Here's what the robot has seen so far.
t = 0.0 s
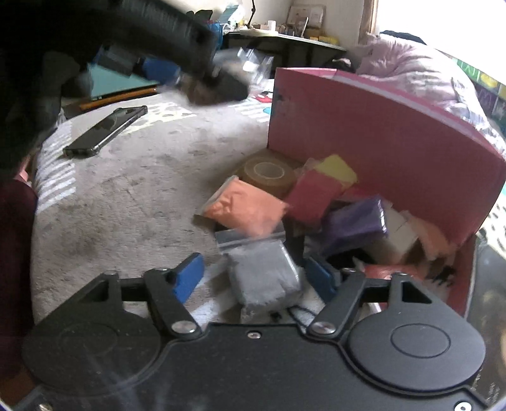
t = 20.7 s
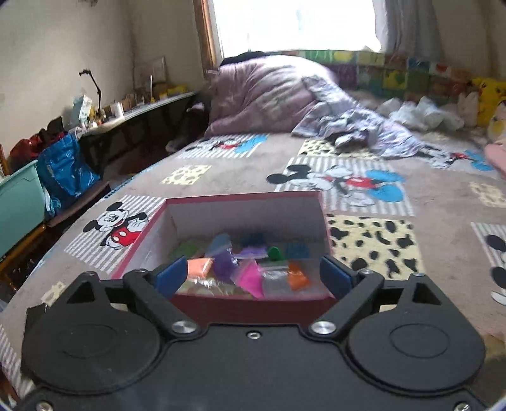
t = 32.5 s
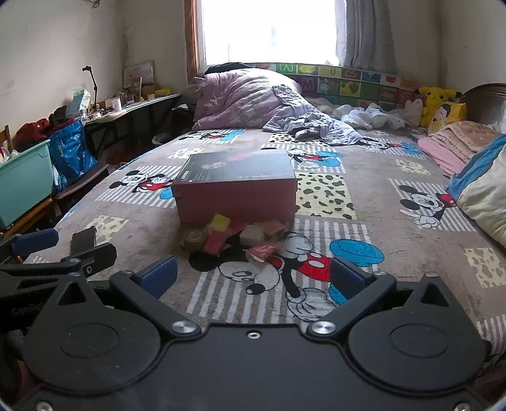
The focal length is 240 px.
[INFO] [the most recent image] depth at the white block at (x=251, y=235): 47.4 cm
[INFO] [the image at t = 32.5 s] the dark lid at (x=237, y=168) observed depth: 55.8 cm
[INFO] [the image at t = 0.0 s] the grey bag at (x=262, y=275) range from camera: 11.9 cm
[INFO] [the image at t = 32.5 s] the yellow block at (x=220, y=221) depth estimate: 51.9 cm
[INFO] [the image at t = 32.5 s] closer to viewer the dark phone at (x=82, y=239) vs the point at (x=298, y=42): the dark phone at (x=82, y=239)
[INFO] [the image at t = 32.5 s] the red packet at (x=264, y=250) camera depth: 44.5 cm
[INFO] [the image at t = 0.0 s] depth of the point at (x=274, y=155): 28.1 cm
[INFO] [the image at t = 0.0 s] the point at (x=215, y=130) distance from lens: 32.8 cm
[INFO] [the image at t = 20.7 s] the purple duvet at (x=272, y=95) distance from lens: 102.5 cm
